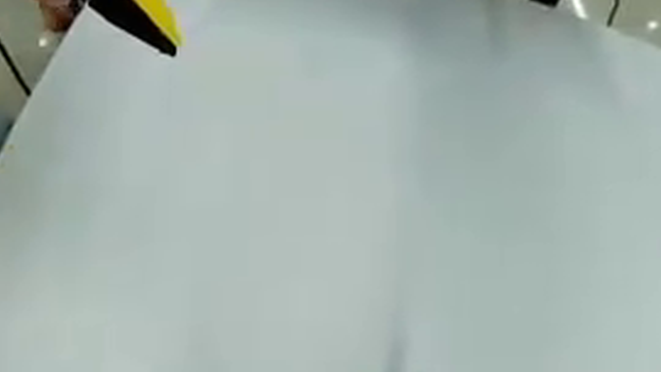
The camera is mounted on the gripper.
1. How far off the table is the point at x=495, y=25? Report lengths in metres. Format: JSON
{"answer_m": 0.000}
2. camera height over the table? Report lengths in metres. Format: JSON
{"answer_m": 0.250}
